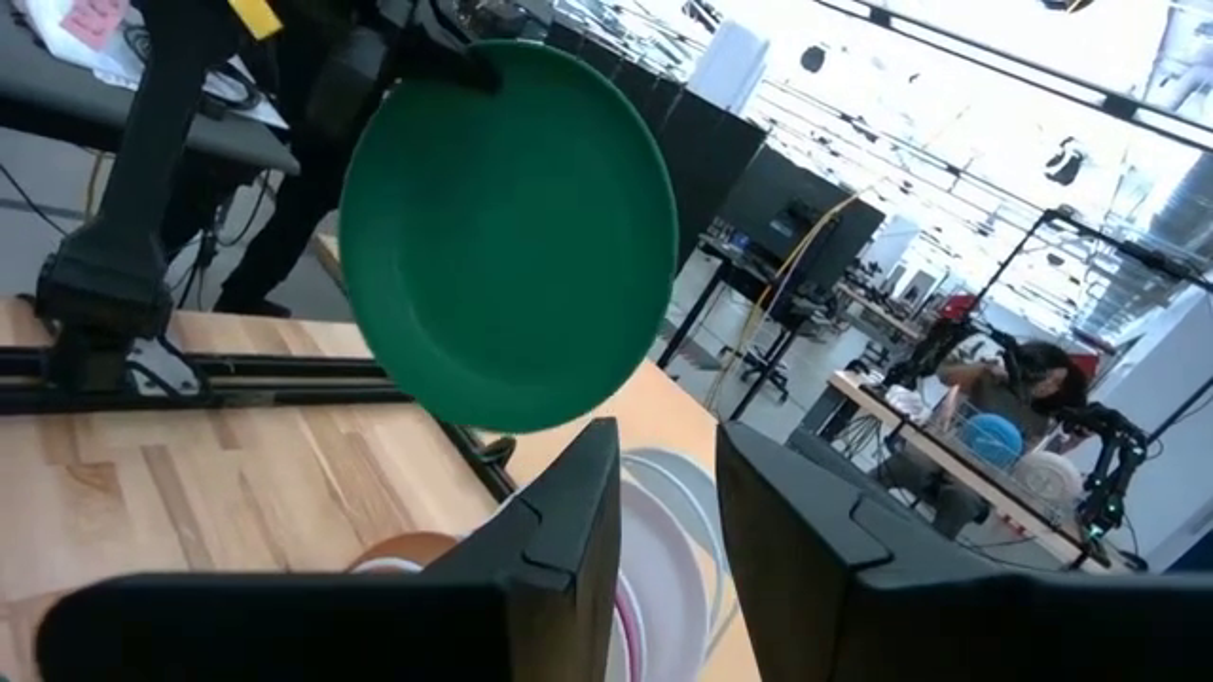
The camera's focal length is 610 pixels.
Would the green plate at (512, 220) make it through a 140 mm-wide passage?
No
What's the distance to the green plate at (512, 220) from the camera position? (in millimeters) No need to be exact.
423
